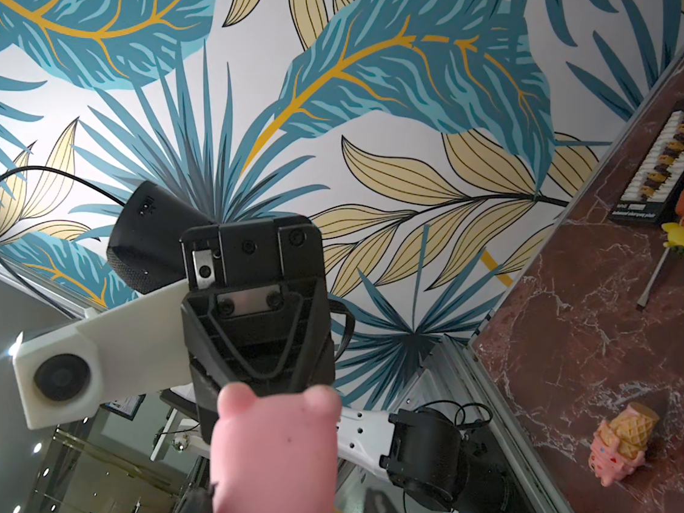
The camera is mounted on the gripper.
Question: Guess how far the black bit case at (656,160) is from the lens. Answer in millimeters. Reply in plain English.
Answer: The black bit case at (656,160) sits 531 mm from the camera.

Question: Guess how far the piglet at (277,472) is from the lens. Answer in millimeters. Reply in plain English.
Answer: The piglet at (277,472) sits 93 mm from the camera.

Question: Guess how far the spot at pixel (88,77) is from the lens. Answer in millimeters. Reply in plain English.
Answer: The spot at pixel (88,77) sits 622 mm from the camera.

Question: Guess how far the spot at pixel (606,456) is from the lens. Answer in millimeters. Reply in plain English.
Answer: The spot at pixel (606,456) sits 395 mm from the camera.

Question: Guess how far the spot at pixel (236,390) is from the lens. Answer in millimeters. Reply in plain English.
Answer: The spot at pixel (236,390) sits 105 mm from the camera.

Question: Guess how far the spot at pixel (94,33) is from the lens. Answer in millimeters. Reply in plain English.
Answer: The spot at pixel (94,33) sits 605 mm from the camera.

